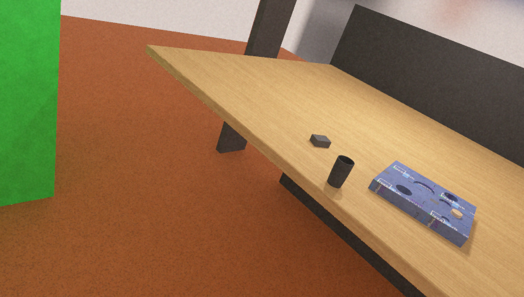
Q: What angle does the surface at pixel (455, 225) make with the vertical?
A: ~90°
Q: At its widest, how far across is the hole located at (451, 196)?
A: ~0.035 m
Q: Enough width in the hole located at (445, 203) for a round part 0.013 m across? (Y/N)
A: Y
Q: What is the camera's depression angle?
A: ~27°
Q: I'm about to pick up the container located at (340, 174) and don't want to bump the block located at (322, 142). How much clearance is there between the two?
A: ~0.143 m
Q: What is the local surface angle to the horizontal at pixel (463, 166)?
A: ~0°
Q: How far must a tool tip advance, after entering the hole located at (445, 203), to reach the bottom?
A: ~0.004 m
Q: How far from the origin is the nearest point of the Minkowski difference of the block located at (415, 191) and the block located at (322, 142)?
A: ~0.151 m
